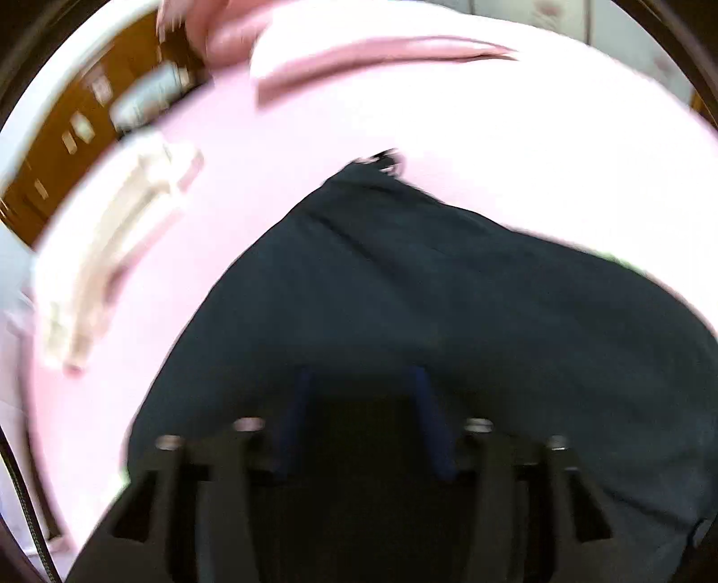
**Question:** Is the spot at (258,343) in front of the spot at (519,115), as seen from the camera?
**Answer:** Yes

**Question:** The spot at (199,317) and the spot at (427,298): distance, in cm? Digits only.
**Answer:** 12.2

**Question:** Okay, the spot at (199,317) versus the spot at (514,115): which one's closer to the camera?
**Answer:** spot at (199,317)

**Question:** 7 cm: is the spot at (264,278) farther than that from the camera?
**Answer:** Yes

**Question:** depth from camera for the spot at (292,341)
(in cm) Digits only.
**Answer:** 12.8

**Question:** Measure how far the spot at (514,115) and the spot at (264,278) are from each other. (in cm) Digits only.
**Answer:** 23.0

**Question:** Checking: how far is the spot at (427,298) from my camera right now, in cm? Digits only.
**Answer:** 12.8

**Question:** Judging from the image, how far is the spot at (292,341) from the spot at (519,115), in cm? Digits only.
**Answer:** 24.1

